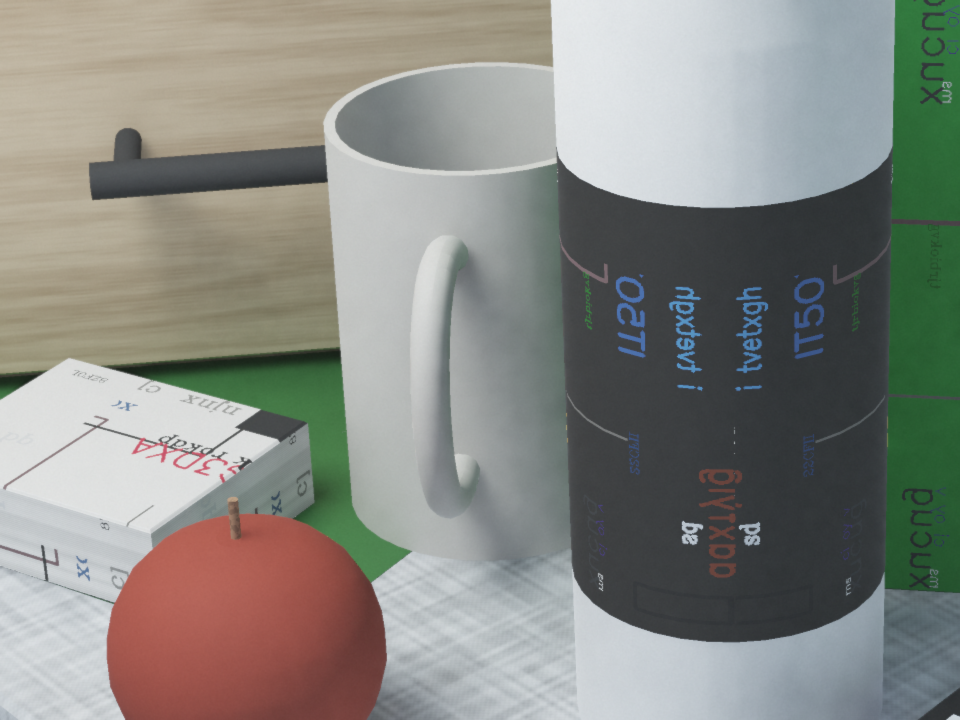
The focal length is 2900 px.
Question: Estimate, in the real 3D scene, the distance from the mug at (x=456, y=308) to the box at (x=131, y=471). No need to be exact.
Answer: approx. 10 centimeters

Question: Quick one: depth of the box at (x=131, y=471)? No need to be exact.
Answer: approx. 79 centimeters

Question: How far away from the viewer does the spot at pixel (x=476, y=105) sit? No need to be exact.
Answer: approx. 82 centimeters

